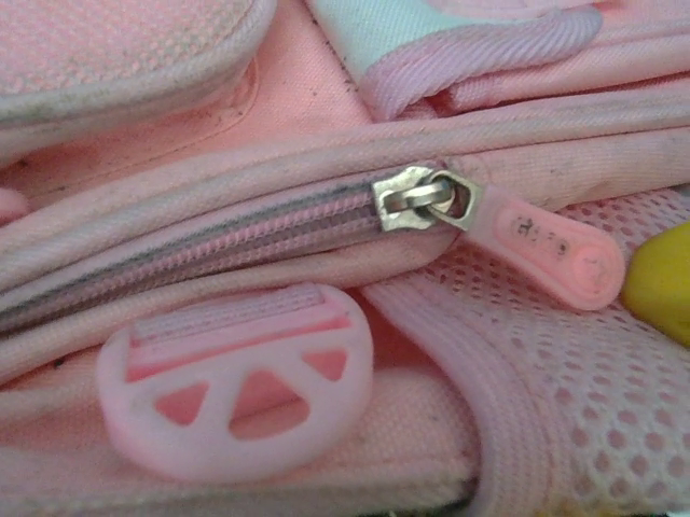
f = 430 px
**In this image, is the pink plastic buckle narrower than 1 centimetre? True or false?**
False

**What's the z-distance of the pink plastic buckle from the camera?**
Depth: 5.5 centimetres.

